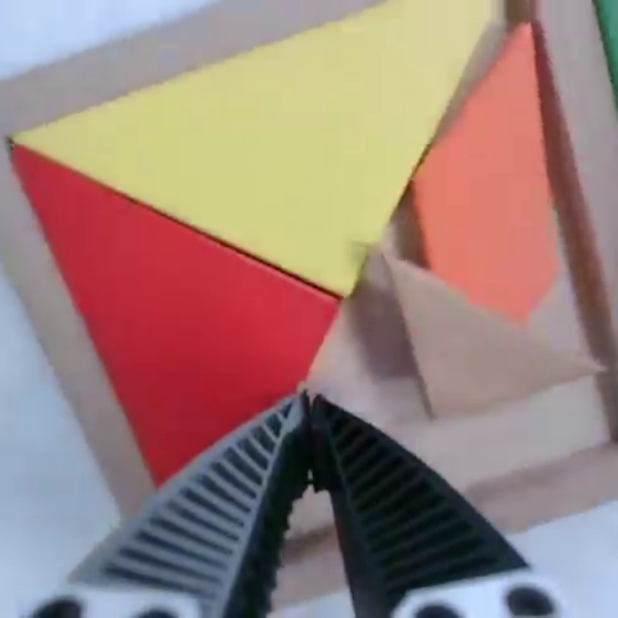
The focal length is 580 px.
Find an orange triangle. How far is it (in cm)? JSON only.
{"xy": [486, 193], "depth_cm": 11.1}
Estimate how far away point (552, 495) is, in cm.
12.7
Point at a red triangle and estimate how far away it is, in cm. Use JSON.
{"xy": [178, 323], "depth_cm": 11.4}
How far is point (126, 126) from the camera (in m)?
0.105
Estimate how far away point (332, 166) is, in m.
0.108
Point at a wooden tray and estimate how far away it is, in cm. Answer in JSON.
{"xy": [614, 258], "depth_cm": 11.6}
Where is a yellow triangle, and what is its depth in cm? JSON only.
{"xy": [268, 143], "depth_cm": 10.6}
